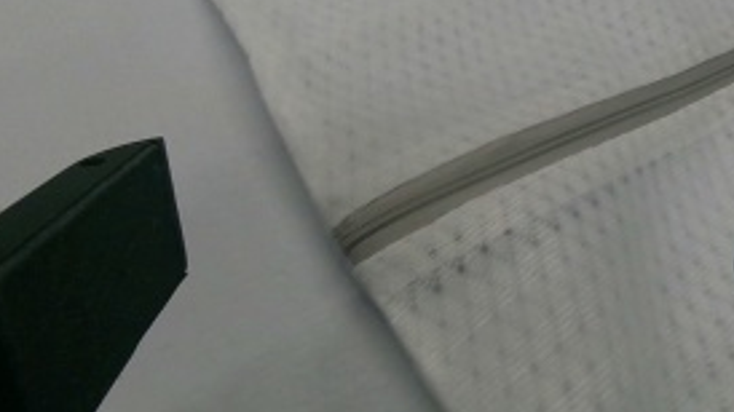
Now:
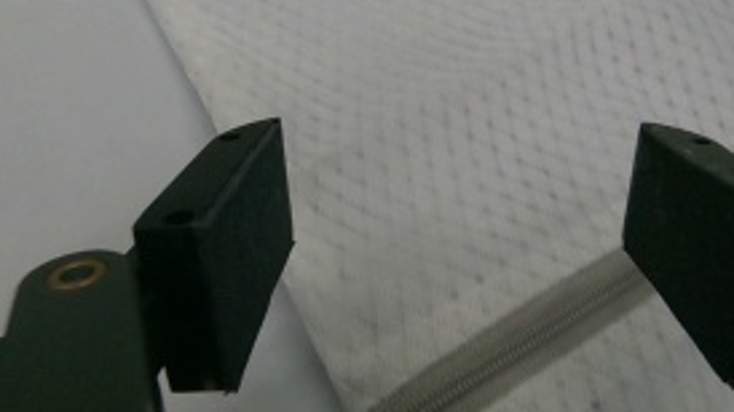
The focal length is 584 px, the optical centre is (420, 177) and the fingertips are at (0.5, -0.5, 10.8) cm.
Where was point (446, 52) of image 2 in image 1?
out of view
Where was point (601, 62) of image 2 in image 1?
out of view
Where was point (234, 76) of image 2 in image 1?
out of view
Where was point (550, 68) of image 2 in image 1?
out of view
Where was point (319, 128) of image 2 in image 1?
[314, 30]
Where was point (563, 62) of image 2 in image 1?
out of view
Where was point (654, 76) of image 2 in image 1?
[597, 5]
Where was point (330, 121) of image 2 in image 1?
[323, 26]
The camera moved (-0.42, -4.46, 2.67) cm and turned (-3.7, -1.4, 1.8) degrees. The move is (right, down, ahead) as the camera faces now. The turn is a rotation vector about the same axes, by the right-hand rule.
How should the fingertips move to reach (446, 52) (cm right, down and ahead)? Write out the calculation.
Match in image 1: out of view, so can't triangulate
Depth by eye ≈ 17.2 cm
Right of the camera = (x - centre x) · depth / focal length = (446 - 420) · 17.2 / 584 = 0.8 cm
Down from the camera = (y - centre y) · depth / focal length = (52 - 177) · 17.2 / 584 = -3.7 cm
From the fingertips = (right, down, depth) - fingertips = (0.8, -3.7, 17.2) - (0.5, -0.5, 10.8) = (0.3, -3.2, 6.4) cm
Between the fingers? no
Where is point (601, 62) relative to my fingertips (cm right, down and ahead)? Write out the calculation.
Match in image 1: out of view, so can't triangulate
Depth by eye ≈ 17.0 cm
Right of the camera = (x - centre x) · depth / focal length = (601 - 420) · 17.0 / 584 = 5.3 cm
Down from the camera = (y - centre y) · depth / focal length = (62 - 177) · 17.0 / 584 = -3.3 cm
From the fingertips = (right, down, depth) - fingertips = (5.3, -3.3, 17.0) - (0.5, -0.5, 10.8) = (4.8, -2.8, 6.2) cm
Between the fingers? no
